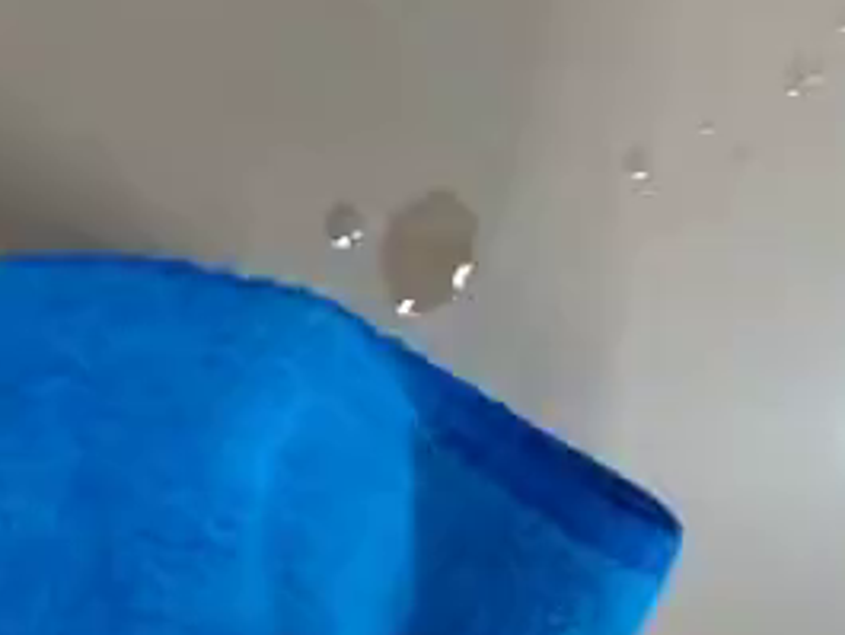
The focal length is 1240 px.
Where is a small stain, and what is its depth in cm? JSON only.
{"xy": [435, 234], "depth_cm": 18.5}
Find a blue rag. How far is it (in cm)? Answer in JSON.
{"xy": [141, 553], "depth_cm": 11.4}
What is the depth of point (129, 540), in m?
0.115
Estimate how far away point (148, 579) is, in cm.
11.4
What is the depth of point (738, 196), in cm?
22.4
